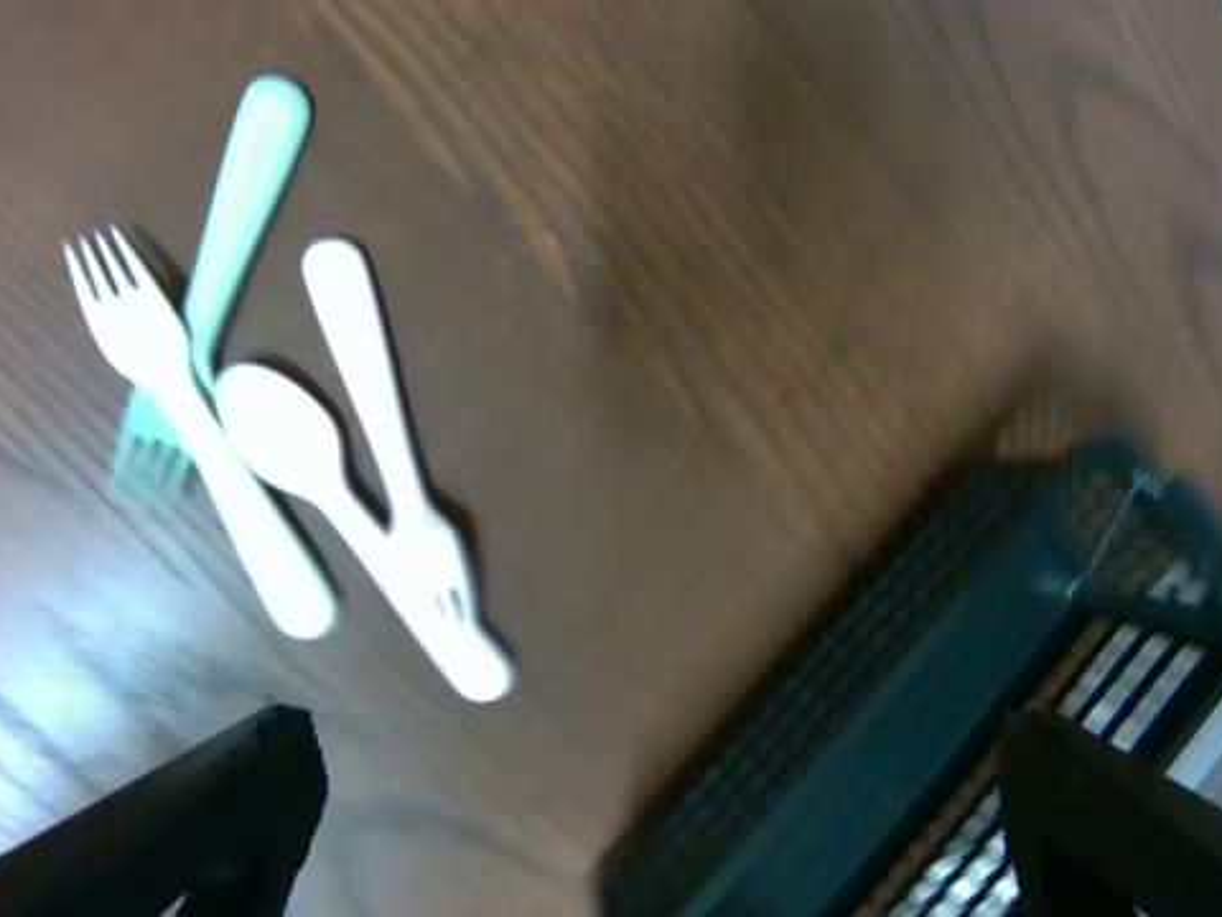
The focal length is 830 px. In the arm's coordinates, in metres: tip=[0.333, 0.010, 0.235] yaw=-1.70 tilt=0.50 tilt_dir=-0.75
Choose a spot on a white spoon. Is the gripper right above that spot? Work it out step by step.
White spoon: at (273, 416)
Where the gripper would land: (461, 508)
Offset right in the image ≈ -0.067 m
Offset up in the image ≈ 0.037 m
Image right, in the arm's axes = (cos(yaw), sin(yaw)) = (cos(-1.70), sin(-1.70)) = (-0.129, -0.992)
Image up, in the arm's axes = (-sin(yaw), cos(yaw)) = (0.992, -0.129)
Move = offset right × image right + offset up × image up = -0.067 × (-0.129, -0.992) + 0.037 × (0.992, -0.129) = (0.045, 0.062) m
Goal = tip + move = (0.333, 0.010) + (0.045, 0.062) = (0.378, 0.072) m
Distance to move = √(0.045² + 0.062²) = 0.077 m
Lined up (within 0.02 m)? 0.077 ≥ 0.02, so no
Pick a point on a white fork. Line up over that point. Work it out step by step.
White fork: at (131, 319)
Where the gripper would land: (461, 508)
Offset right in the image ≈ -0.112 m
Offset up in the image ≈ 0.068 m
Image right, in the arm's axes = (cos(yaw), sin(yaw)) = (cos(-1.70), sin(-1.70)) = (-0.129, -0.992)
Image up, in the arm's axes = (-sin(yaw), cos(yaw)) = (0.992, -0.129)
Move = offset right × image right + offset up × image up = -0.112 × (-0.129, -0.992) + 0.068 × (0.992, -0.129) = (0.082, 0.102) m
Goal = tip + move = (0.333, 0.010) + (0.082, 0.102) = (0.415, 0.112) m
Distance to move = √(0.082² + 0.102²) = 0.131 m
Lined up before the move (within 0.02 m)? 0.131 ≥ 0.02, so no
